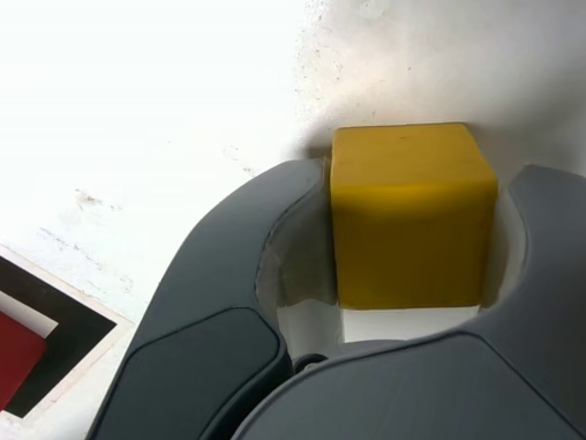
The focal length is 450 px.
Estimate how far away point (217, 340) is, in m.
0.07
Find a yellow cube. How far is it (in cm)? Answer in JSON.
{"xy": [415, 187], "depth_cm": 10.2}
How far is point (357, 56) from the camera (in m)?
0.13
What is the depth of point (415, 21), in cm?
12.5
